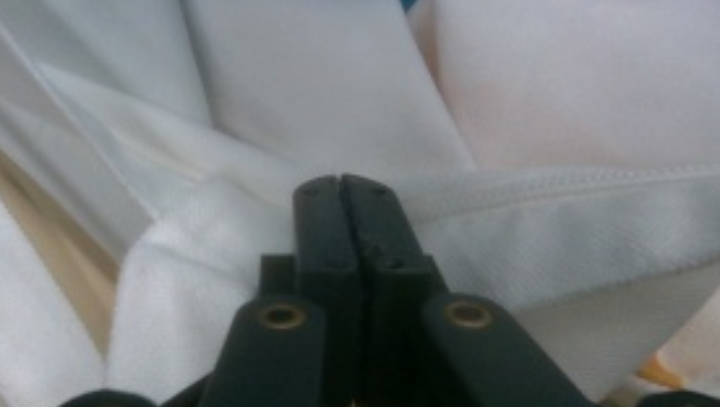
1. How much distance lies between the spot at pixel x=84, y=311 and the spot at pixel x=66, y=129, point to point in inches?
Straight line: 1.6 inches.
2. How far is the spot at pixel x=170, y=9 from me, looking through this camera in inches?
4.7 inches, roughly.
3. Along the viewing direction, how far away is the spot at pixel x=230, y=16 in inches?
That's 5.1 inches.
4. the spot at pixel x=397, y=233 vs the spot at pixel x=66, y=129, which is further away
The spot at pixel x=66, y=129 is the farther one.
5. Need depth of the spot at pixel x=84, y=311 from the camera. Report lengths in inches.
The spot at pixel x=84, y=311 sits about 4.8 inches away.
